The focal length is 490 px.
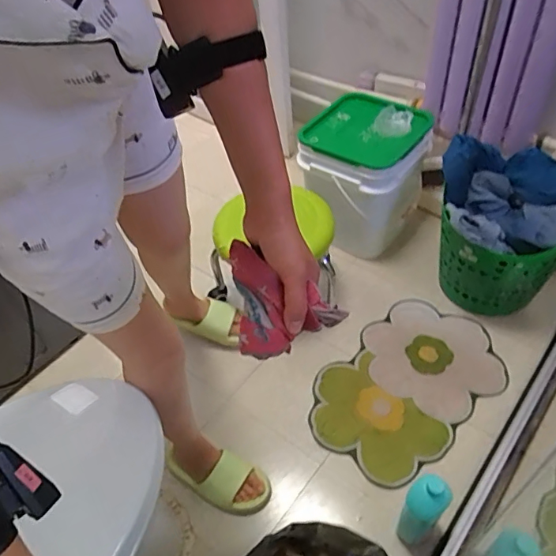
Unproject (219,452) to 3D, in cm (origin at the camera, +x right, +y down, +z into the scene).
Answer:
(-13.0, 39.1, 107.9)

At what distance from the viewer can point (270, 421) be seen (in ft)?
4.022

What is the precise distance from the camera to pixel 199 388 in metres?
1.288

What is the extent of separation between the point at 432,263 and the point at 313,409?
0.557 metres

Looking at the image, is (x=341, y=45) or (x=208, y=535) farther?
(x=341, y=45)

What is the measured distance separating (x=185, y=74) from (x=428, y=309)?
3.430 ft

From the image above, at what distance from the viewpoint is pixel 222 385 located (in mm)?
1295

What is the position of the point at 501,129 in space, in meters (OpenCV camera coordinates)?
(0.601, -0.393, 1.367)

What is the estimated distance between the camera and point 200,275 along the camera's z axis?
1.567 m

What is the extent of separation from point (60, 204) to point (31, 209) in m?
0.030

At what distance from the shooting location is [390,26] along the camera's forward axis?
1491 mm

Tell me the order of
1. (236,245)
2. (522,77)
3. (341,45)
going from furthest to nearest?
(341,45) → (522,77) → (236,245)

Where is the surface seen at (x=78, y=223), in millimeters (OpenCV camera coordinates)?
(-228, -60, 571)

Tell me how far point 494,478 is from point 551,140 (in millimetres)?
860

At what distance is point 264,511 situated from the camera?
109.9cm

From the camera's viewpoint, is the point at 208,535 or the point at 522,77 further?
the point at 522,77

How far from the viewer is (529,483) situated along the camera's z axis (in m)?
1.057

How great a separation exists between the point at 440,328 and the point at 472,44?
0.735 meters

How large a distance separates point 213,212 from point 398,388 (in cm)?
88.5

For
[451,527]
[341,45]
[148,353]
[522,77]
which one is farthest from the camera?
[341,45]

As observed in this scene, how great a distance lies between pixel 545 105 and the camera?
4.263ft

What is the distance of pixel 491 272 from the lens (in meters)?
1.146

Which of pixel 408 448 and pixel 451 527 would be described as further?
pixel 408 448
